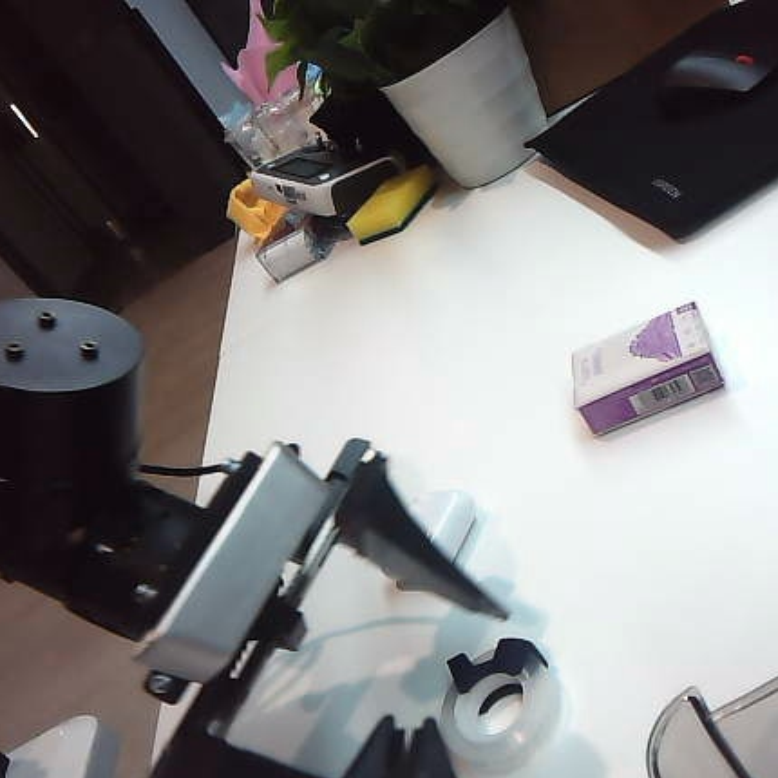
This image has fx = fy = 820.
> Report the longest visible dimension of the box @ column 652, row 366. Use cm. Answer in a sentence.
I'd put the box @ column 652, row 366 at 7.3cm.
